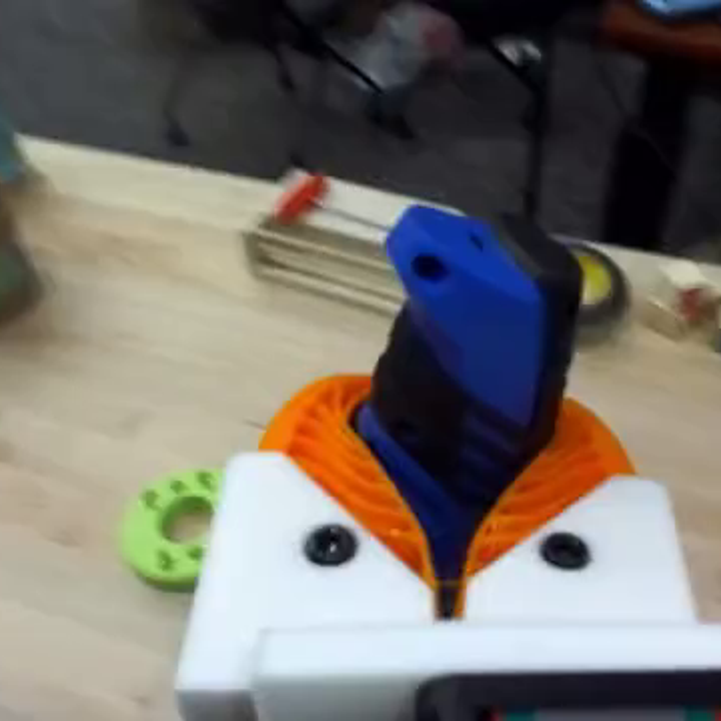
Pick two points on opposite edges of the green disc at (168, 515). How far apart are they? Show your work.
Real size ≈ 8.0 cm
Edge pixels: (153, 582), (178, 473)
Size in the image = sqrt((178 - 153)^2 + (582 - 473)^2) = 112 px
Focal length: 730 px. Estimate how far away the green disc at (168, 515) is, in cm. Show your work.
Distance from the camera = focal length * real size / size in the image = 730 * 8.0 / 112 = 52.1 cm
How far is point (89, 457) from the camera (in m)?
0.566
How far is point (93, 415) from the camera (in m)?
0.594
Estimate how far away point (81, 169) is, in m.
0.844
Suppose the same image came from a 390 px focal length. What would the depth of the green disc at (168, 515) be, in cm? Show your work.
Distance from the camera = focal length * real size / size in the image = 390 * 8.0 / 112 = 27.9 cm
